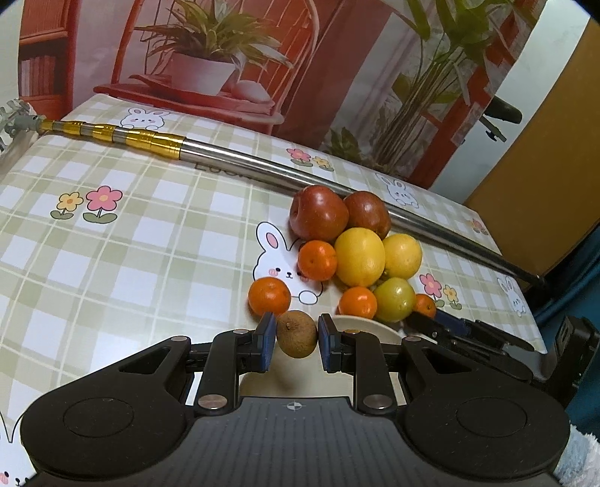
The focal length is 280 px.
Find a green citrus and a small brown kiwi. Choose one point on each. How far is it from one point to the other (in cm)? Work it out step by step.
Green citrus: at (395, 299), depth ≈ 24.9 cm
Small brown kiwi: at (297, 334), depth ≈ 13.9 cm
Gap in the image plane ≈ 9.1 cm
Depth gap = 24.9 - 13.9 = 11.0 cm
Straight-line distance = √(gap in the image plane² + depth gap²) = √(9.1² + 11.0²) = 14.3 cm
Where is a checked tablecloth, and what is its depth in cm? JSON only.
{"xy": [131, 244], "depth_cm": 21.8}
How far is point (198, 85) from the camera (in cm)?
49.4
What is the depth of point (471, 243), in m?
0.419
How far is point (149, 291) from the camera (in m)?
0.200
